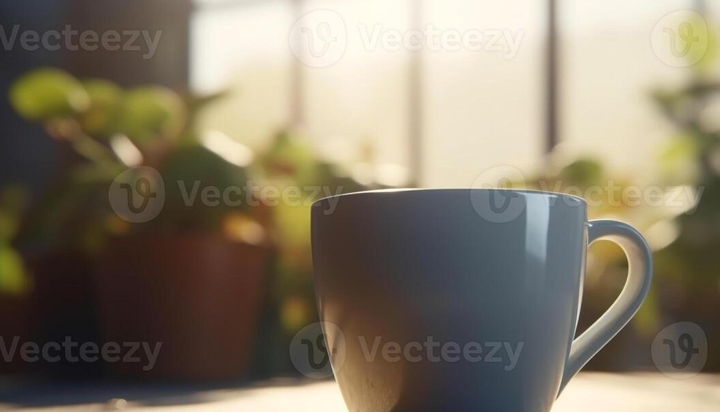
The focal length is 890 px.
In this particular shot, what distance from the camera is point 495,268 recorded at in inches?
15.2

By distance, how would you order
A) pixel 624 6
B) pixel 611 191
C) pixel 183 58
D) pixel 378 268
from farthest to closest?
pixel 183 58, pixel 624 6, pixel 611 191, pixel 378 268

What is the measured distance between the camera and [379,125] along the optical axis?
2721 millimetres

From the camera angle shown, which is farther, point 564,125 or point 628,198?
point 564,125

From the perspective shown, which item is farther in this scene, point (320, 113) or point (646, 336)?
point (320, 113)

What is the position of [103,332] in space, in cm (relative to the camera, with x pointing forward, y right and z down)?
(96, -26, 13)

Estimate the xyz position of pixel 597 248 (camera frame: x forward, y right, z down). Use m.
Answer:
(1.21, 0.33, 0.06)

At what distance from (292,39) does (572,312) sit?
8.48ft

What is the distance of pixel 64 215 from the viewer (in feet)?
3.43

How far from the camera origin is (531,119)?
2.53 meters

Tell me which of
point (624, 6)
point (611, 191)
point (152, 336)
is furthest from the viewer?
point (624, 6)

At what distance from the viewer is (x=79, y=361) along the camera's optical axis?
1080mm

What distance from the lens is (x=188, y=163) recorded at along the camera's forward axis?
93 centimetres

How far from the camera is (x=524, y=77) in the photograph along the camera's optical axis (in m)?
2.52

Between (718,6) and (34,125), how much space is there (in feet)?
5.81

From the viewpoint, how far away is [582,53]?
2.46m

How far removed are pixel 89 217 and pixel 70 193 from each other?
0.19 ft

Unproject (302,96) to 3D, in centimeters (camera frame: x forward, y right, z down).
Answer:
(290, -18, -35)

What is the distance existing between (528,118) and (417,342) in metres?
2.21

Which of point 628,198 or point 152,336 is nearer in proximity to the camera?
point 152,336

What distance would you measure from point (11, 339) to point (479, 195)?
92cm

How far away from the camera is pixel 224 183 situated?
93cm

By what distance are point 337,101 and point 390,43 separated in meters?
0.28
